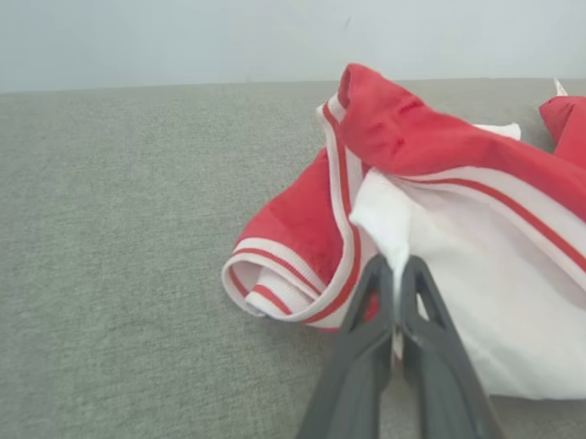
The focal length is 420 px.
(1) how far is it the point at x=125, y=214 to the point at x=281, y=180
(in centimeters) Write numbers in words.
Solution: Eight centimetres
(2) What's the depth of the point at x=276, y=227 in this frame (centimeters)? Write numbers in words.
Solution: Seventeen centimetres
(3) Is the point at x=490, y=335 farther from the camera than the point at x=281, y=180, or is it the other way around?
Solution: The point at x=281, y=180
(4) Identify whichever of the point at x=544, y=7 and the point at x=274, y=416 lies farther from the camera.
Solution: The point at x=544, y=7
(5) between the point at x=21, y=284 and the point at x=125, y=214 which is further from camera
Solution: The point at x=125, y=214
